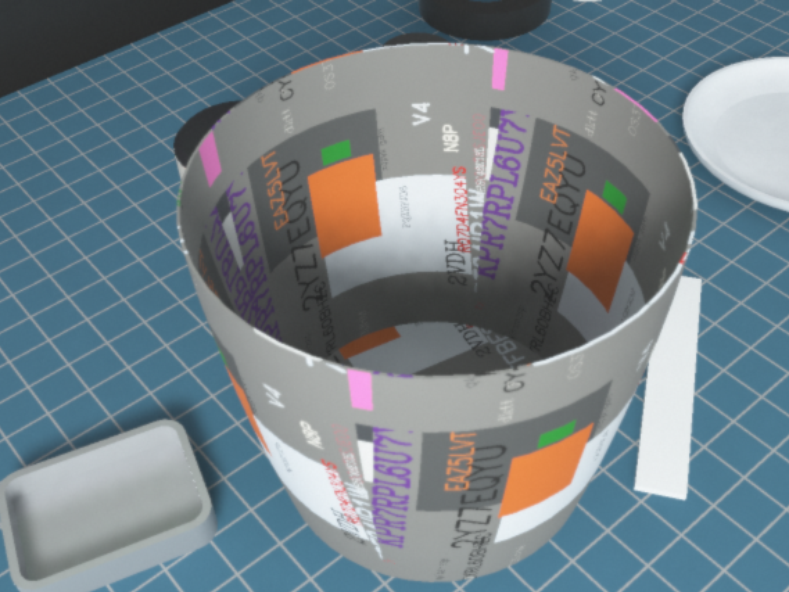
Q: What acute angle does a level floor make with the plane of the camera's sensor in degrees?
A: 44
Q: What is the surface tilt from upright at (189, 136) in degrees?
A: 89
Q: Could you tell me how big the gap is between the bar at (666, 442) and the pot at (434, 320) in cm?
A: 2.4
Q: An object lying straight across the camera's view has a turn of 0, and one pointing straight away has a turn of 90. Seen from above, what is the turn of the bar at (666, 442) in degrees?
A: 75
